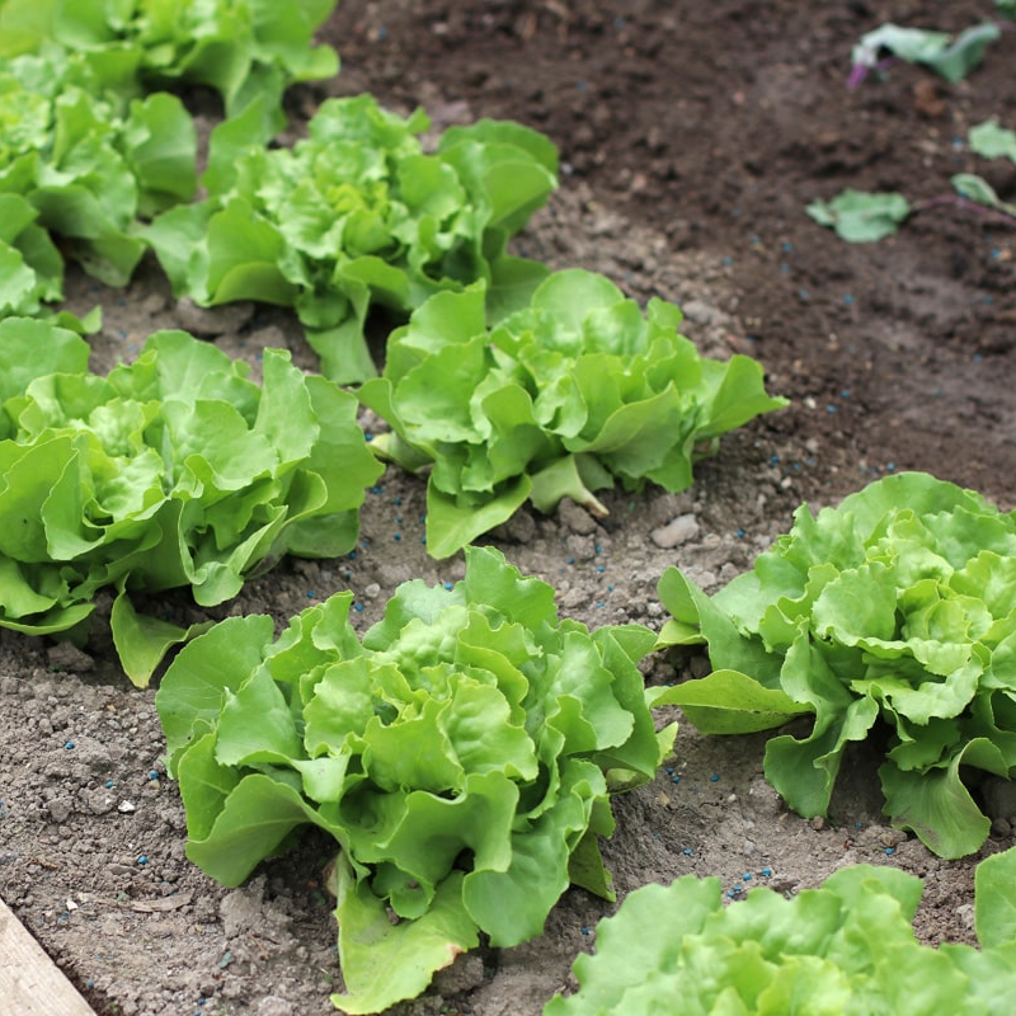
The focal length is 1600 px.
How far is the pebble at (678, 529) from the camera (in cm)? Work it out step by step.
Endpoints: (653, 543), (698, 522)
Actual span ≈ 10.7 cm
Span in pixels = √((698 − 653)² + (543 − 522)²) = 50 px
Distance = focal length × actual span / span in pixels = 1600 × 10.7 / 50 = 342.4 cm
